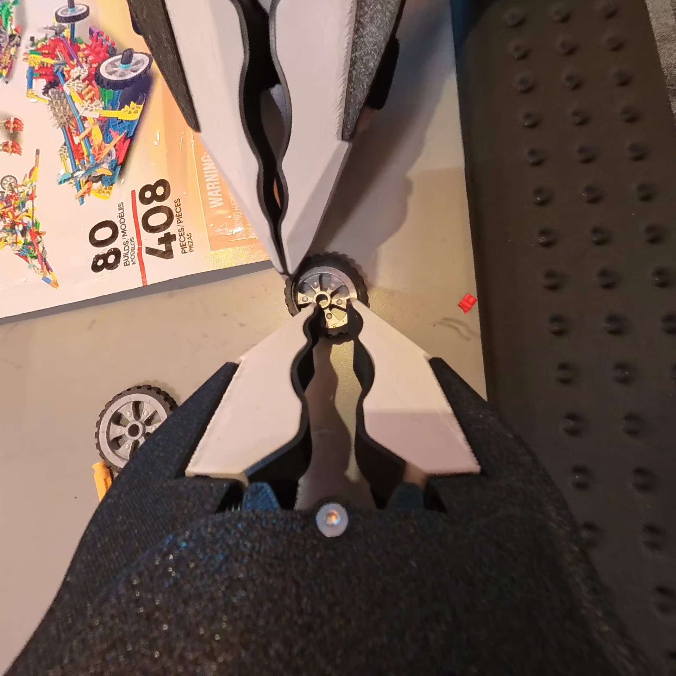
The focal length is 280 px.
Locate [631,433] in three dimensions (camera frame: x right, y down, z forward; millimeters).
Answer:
(124, 40, 120)

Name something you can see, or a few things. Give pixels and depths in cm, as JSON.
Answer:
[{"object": "black dotted mat", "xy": [567, 256], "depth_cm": 13.4}, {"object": "small toy wheel", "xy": [325, 289], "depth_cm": 15.7}, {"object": "glossy construction-toy box", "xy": [110, 226], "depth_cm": 16.9}]

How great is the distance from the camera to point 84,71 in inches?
7.51

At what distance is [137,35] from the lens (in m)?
0.19

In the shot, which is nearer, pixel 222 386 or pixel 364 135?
pixel 222 386

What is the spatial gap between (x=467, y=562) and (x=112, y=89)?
296 millimetres

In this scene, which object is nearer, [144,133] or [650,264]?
[650,264]

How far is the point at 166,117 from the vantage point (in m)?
0.17

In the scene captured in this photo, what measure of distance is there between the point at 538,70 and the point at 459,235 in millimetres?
93

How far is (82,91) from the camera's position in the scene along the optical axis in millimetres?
189

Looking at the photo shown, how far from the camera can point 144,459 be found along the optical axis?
6.5 centimetres

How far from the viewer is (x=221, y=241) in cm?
16.0

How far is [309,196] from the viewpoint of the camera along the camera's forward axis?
4.57 inches

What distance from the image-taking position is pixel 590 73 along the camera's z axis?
5.84 inches

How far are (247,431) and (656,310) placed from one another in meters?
0.18

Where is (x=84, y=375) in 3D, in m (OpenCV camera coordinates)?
(-0.147, 0.021, 0.164)

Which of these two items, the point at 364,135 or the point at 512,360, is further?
the point at 364,135

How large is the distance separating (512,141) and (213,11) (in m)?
0.14
